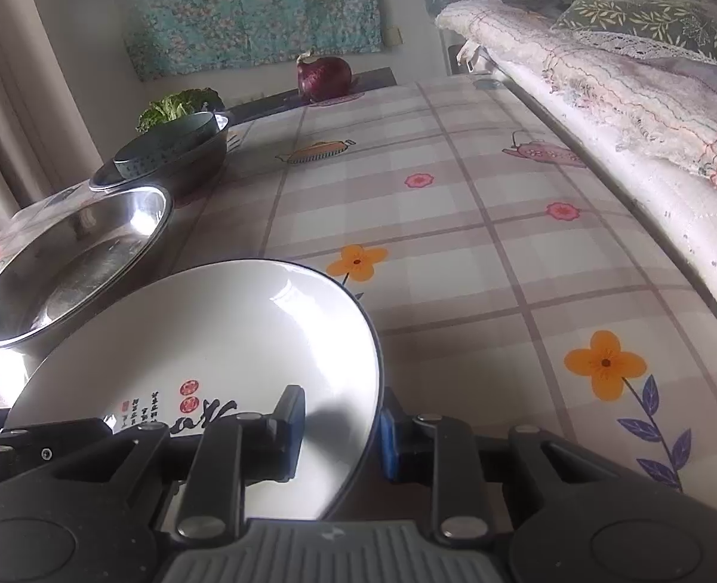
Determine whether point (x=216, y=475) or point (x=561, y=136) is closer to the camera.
point (x=216, y=475)
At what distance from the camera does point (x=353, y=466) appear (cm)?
11.7 centimeters
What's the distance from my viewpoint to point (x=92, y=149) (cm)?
155.3 centimeters
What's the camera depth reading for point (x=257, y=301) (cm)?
19.5 centimeters
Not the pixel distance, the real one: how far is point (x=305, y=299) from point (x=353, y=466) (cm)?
8.0 centimeters
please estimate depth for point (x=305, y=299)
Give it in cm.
18.0 centimeters
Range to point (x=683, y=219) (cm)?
19.6 centimeters
